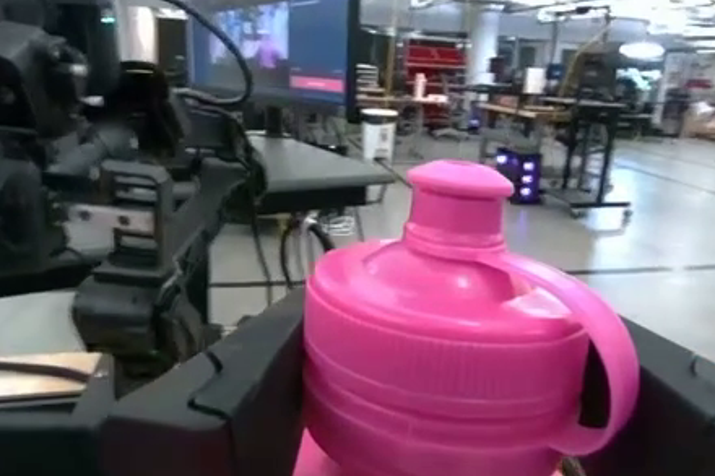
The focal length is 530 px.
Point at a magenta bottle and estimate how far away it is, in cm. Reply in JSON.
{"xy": [454, 327], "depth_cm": 7.1}
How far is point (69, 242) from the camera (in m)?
0.29
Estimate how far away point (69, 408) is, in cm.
49.5
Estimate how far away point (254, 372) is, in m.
0.07
